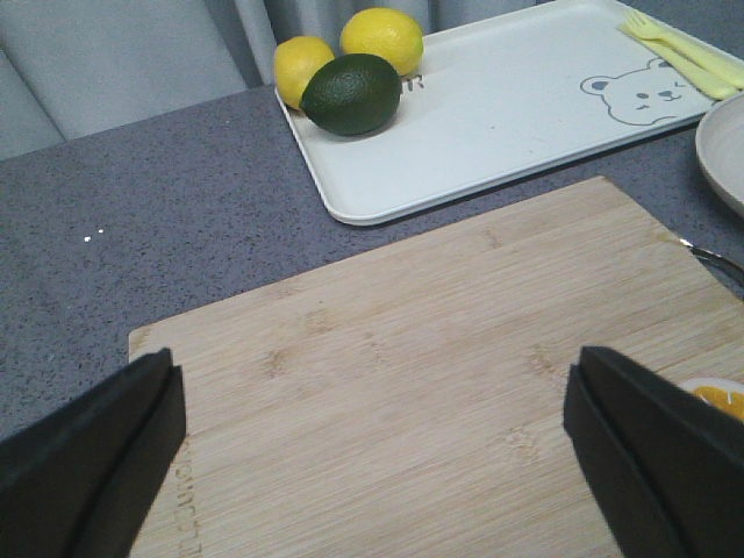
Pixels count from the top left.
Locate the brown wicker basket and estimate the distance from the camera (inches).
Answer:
The camera can't see the brown wicker basket from here.
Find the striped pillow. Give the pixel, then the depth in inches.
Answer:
I don't see the striped pillow anywhere in the frame.
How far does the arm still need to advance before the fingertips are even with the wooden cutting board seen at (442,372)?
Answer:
roughly 6.3 inches
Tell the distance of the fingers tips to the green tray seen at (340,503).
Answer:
I don't see any green tray in this image.
